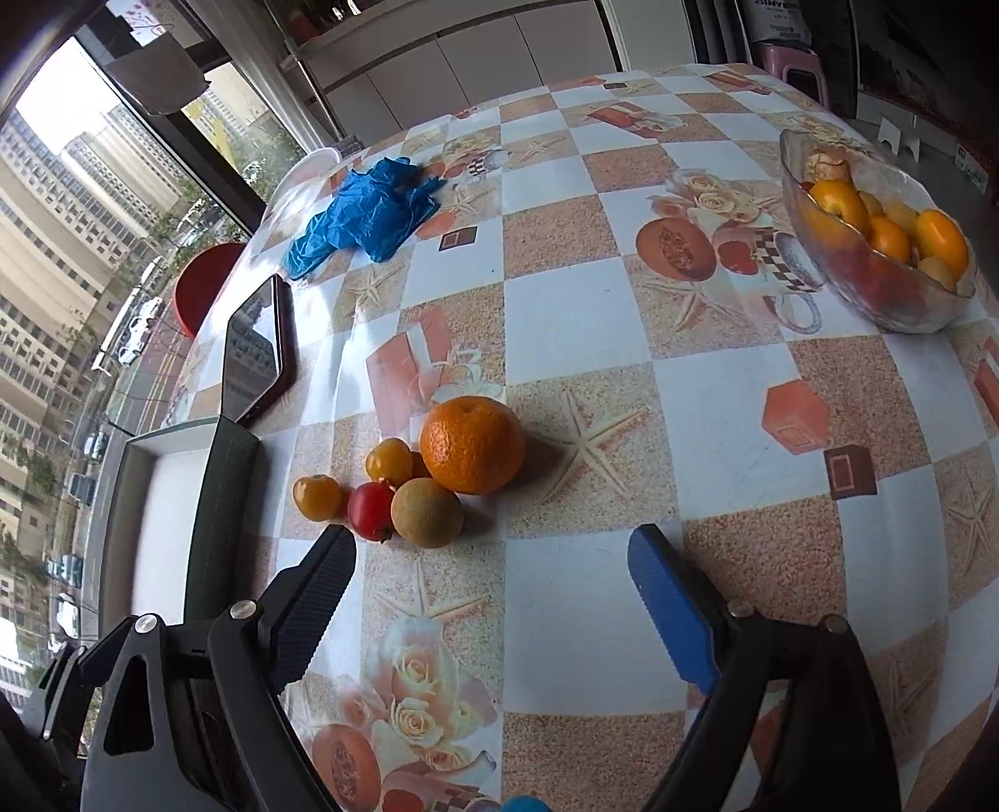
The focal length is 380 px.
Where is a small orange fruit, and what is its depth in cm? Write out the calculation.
Location: (473, 443)
Edge pixels: (420, 445), (525, 445)
Apparent size = 525 − 420 = 105 px
True size ≈ 3.7 cm
Depth = focal length × true size ÷ apparent size = 380 × 3.7 ÷ 105 = 13.4 cm
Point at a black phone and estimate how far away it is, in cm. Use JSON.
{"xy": [258, 362], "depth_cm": 24.6}
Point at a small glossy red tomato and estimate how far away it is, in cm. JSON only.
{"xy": [369, 506], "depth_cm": 14.3}
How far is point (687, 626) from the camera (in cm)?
7.0
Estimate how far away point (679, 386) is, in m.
0.137
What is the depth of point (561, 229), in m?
0.199
